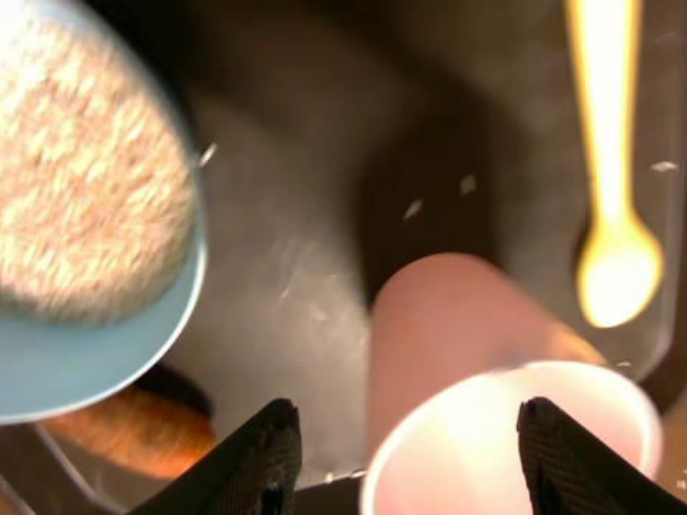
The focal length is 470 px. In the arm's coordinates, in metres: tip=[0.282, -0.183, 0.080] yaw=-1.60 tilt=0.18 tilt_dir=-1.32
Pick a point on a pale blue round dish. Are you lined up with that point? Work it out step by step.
Pale blue round dish: at (27, 369)
Spot straight below the gripper: (363, 256)
Gap right in the image ~ -0.107 m
Gap up in the image ~ -0.020 m
Image right, in the arm's axes = (cos(yaw), sin(yaw)) = (cos(-1.60), sin(-1.60)) = (-0.029, -1.000)
Image up, in the arm's axes = (-sin(yaw), cos(yaw)) = (1.000, -0.029)
Move = gap right * image right + gap up * image up = -0.107 * (-0.029, -1.000) + (-0.020) * (1.000, -0.029) = (-0.017, 0.108) m
New position = tip + move = (0.282, -0.183) + (-0.017, 0.108) = (0.265, -0.075) m
Distance to move = sqrt((-0.017)**2 + 0.108**2) = 0.109 m
Lined up (within 0.02 m)? 0.109 >= 0.02, so no
